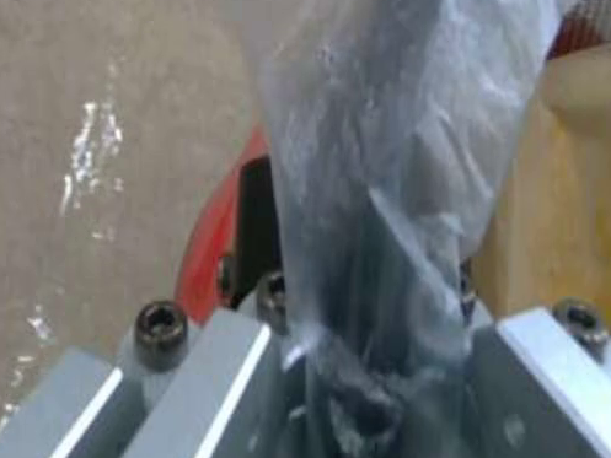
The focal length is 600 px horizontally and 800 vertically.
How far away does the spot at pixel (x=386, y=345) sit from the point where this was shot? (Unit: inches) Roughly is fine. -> Around 4 inches.
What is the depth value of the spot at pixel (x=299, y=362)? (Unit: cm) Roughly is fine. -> 10 centimeters from the camera.
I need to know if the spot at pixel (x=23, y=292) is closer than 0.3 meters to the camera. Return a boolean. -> False
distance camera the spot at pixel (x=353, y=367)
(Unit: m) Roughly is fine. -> Close to 0.09 meters.
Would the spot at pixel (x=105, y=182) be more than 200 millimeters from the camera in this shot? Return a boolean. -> True
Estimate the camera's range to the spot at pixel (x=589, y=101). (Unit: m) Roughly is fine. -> Looks like 0.15 meters.
